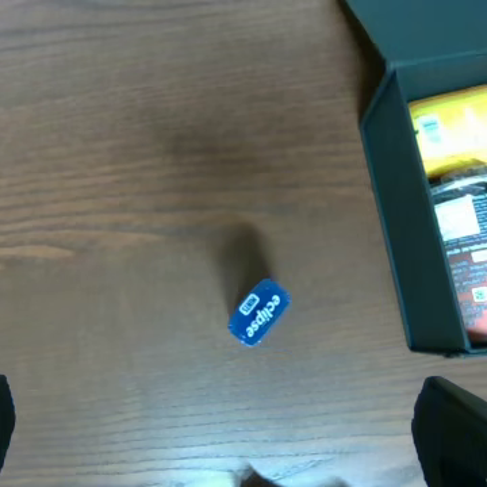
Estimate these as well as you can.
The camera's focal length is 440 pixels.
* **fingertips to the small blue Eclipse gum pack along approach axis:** 14 cm
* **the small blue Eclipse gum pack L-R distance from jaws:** 3 cm right
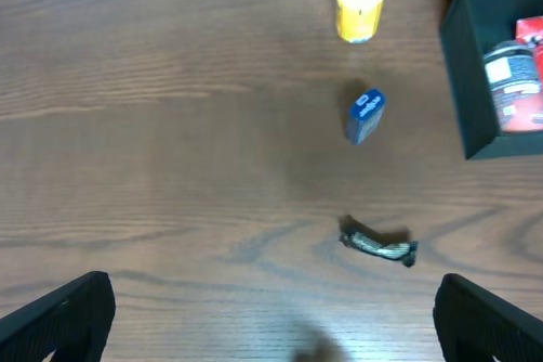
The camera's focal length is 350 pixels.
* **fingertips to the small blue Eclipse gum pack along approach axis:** 28 cm
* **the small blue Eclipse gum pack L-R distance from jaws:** 10 cm right
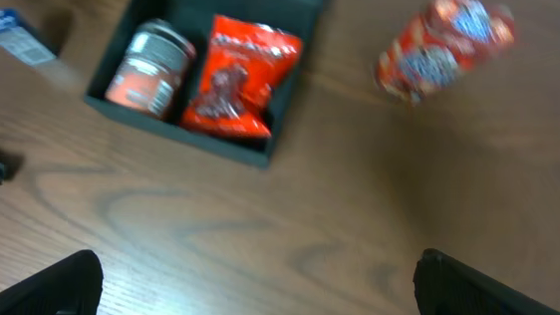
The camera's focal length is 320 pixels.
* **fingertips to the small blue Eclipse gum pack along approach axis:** 28 cm
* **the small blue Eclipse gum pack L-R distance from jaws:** 26 cm left
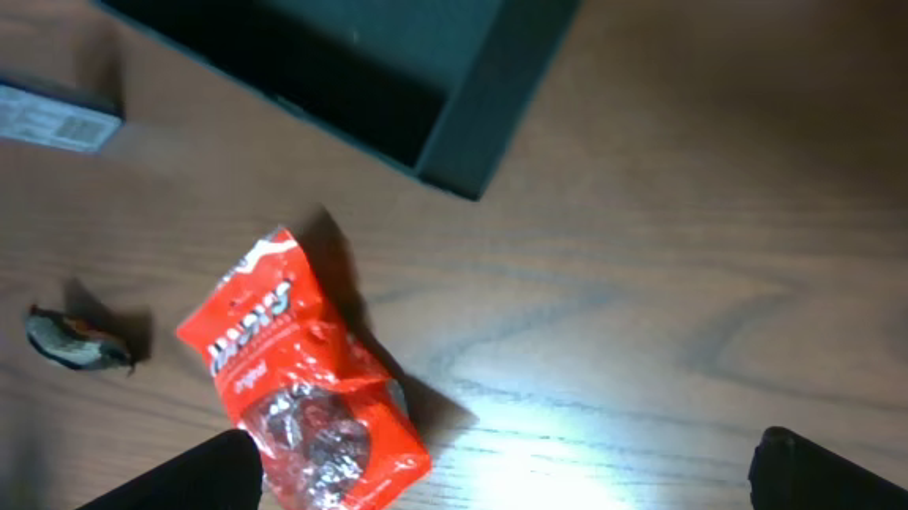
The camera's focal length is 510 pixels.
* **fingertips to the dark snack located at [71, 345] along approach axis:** 20 cm
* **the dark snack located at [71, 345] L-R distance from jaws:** 27 cm left
